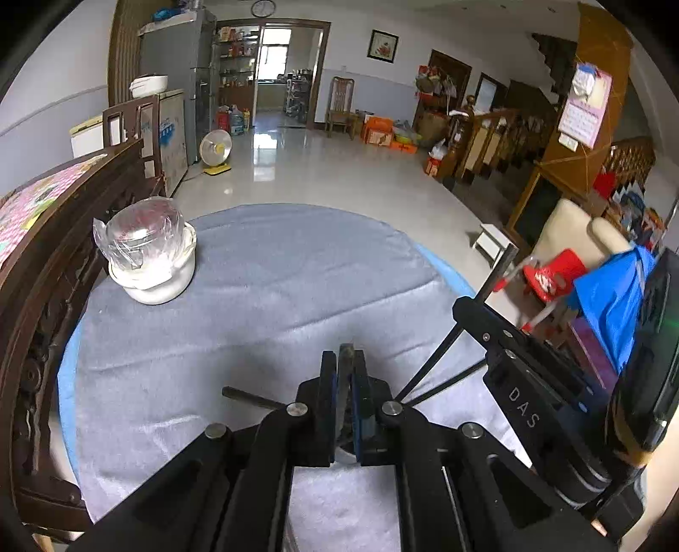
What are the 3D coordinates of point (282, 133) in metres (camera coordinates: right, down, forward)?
(-0.882, -2.467, 3.462)

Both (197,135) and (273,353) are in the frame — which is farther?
(197,135)

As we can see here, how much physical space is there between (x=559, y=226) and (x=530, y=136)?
221.9 cm

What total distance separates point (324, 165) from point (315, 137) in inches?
49.77

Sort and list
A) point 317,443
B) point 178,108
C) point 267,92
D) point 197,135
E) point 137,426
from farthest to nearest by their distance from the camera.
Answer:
point 267,92 → point 197,135 → point 178,108 → point 137,426 → point 317,443

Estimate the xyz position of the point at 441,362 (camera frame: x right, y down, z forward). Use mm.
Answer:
(176, 122, 413)

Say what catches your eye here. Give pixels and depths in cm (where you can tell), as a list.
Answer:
- utensil (346, 374)
- grey cloth (264, 298): 44.8 cm
- dark rod-like handle (251, 398): 32.4 cm
- dark wooden bench (56, 264)

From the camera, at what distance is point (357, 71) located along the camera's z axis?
10.267ft

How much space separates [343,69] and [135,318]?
4.536 meters

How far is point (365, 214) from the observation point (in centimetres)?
199.0

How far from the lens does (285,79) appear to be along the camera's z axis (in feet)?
11.218

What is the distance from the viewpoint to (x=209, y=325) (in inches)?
15.34

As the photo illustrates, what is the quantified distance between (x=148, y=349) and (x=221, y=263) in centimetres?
22.7

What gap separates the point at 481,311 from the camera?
0.146m

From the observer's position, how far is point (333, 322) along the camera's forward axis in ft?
1.434

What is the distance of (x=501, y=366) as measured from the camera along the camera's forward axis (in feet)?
0.293

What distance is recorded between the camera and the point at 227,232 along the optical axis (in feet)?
1.835

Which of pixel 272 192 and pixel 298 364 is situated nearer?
pixel 298 364
